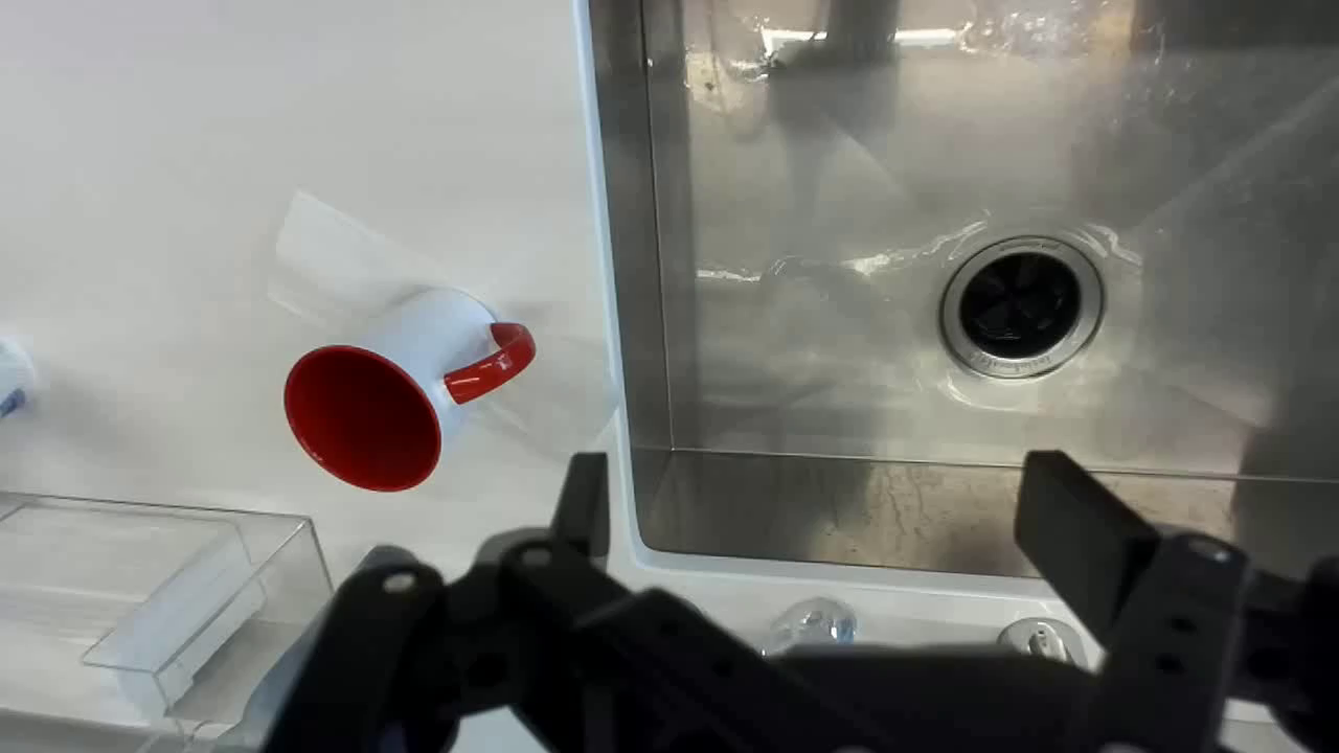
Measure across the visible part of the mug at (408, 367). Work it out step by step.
Physical size ≈ 12.9 cm
Endpoints: (321, 465), (471, 298)
Size in the image = sqrt((471 - 321)^2 + (465 - 298)^2) = 224 px
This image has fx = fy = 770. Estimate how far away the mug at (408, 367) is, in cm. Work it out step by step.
Distance = focal length * physical size / size in the image = 770 * 12.9 / 224 = 44.3 cm
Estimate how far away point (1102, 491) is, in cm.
13.6
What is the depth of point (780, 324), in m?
0.653
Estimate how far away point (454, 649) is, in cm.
11.0
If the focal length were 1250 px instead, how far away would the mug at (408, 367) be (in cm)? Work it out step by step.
Distance = focal length * physical size / size in the image = 1250 * 12.9 / 224 = 72.0 cm
